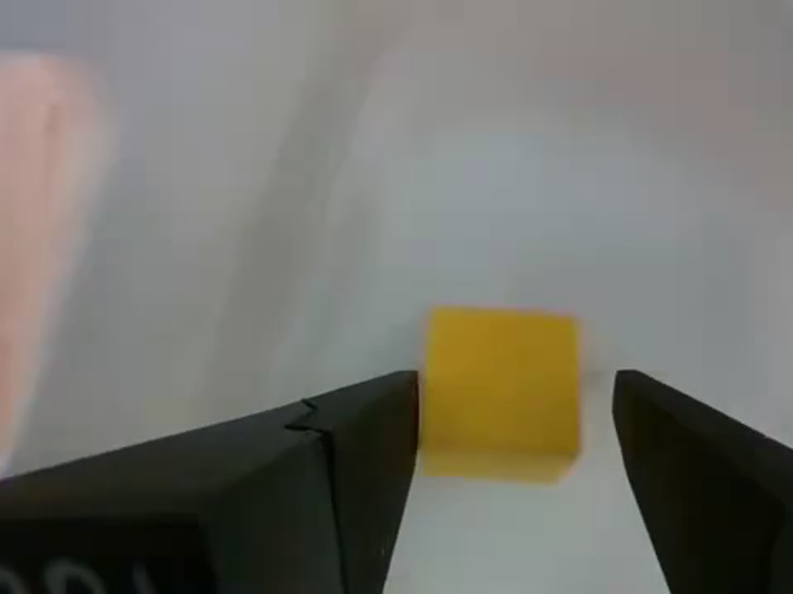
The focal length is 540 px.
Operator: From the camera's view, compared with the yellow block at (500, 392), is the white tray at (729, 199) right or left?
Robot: Right.
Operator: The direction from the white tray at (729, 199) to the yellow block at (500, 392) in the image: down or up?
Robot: Down.
